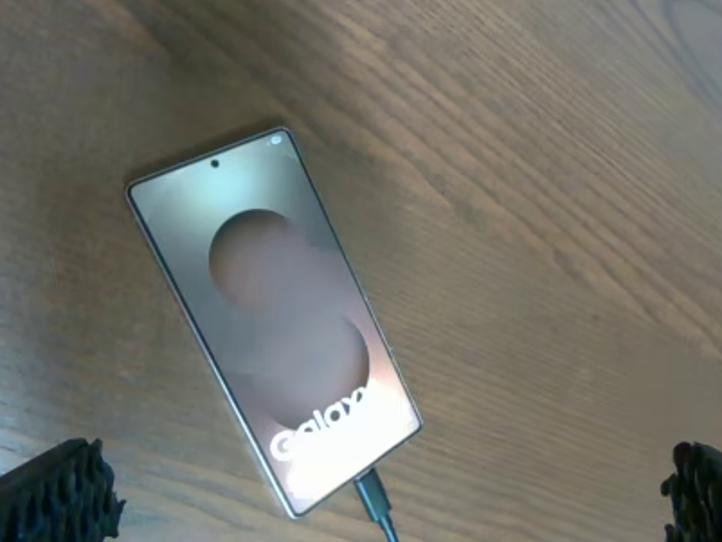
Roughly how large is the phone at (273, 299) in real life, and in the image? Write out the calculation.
Physical size: about 16.2 cm
Endpoints: (204, 155), (357, 474)
Size in the image = sqrt((357 - 204)^2 + (474 - 155)^2) = 354 px
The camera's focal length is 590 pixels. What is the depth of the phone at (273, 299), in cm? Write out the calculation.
Distance from the camera = focal length * physical size / size in the image = 590 * 16.2 / 354 = 27.0 cm
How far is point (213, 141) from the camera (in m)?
0.261
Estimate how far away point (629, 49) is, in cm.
42.4
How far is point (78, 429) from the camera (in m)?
0.226
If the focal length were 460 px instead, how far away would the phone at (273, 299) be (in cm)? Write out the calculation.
Distance from the camera = focal length * physical size / size in the image = 460 * 16.2 / 354 = 21.1 cm
